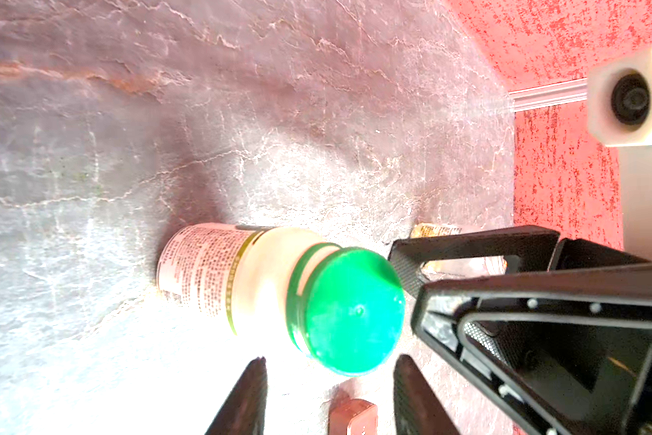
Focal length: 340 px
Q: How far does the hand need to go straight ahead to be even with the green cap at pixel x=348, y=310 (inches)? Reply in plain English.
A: The along-axis distance from the fingertips to the green cap at pixel x=348, y=310 works out to 0.8 inches.
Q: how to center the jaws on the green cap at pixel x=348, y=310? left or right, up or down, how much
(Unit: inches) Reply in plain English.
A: Depth aside, aligning with the green cap at pixel x=348, y=310 needs a move of 0.3 inches right and 0.1 inches up.
